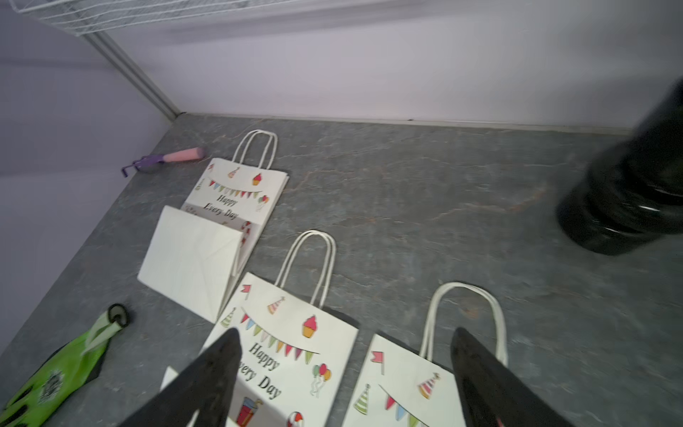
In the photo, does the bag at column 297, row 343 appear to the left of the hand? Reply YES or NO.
YES
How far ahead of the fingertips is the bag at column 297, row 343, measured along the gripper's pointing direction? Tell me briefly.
Approx. 161 mm.
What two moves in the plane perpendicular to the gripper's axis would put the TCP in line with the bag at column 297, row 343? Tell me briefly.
You'd move 67 mm left and 225 mm down.
